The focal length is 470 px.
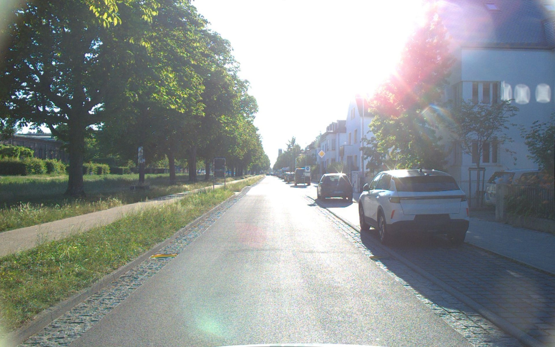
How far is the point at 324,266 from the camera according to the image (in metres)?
7.96

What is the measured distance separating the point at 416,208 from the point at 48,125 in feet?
57.3

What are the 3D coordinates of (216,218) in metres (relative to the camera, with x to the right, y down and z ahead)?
(-2.25, 1.57, 16.10)

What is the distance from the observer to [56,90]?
21597mm

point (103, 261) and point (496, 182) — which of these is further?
point (496, 182)

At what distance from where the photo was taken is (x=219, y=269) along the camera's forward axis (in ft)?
24.8

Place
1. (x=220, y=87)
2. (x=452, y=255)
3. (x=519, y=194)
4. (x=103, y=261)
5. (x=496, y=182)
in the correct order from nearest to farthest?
(x=103, y=261)
(x=452, y=255)
(x=519, y=194)
(x=496, y=182)
(x=220, y=87)

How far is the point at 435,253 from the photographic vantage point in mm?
9423

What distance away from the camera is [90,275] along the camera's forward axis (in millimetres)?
6601

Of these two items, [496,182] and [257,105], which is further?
[257,105]

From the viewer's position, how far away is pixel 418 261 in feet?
28.1

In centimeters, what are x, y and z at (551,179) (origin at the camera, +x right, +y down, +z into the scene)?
(689, 22, 1194)

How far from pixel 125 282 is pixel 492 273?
5680 millimetres

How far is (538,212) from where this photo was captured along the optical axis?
12525mm

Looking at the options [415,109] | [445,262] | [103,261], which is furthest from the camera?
[415,109]

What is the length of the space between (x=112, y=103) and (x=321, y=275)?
1550cm

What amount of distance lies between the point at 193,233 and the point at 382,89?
15.2 meters

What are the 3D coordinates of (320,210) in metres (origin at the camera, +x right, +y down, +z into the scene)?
(1.61, 1.61, 19.81)

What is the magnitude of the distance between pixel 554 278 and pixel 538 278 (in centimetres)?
23

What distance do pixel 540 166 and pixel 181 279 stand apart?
11.6 m

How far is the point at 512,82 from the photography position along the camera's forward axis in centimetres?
2397

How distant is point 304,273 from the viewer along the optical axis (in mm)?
7367

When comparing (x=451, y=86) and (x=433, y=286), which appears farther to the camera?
(x=451, y=86)
